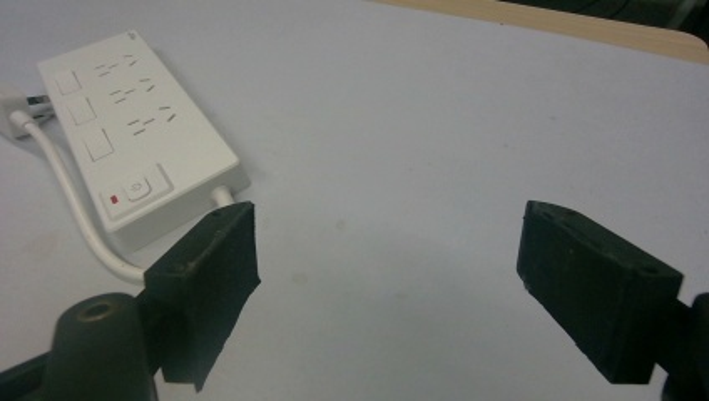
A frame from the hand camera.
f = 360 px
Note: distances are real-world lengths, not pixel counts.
The distance of the spot at pixel (57, 52) from the spot at pixel (390, 291) is about 401 mm.
The range from the camera to the spot at pixel (57, 52) is 356 mm.
Of the pair the spot at pixel (552, 233) and the spot at pixel (390, 291), the one farther out is the spot at pixel (390, 291).
The segment joining the spot at pixel (196, 127) and the spot at pixel (652, 112) has a length of 346 mm.
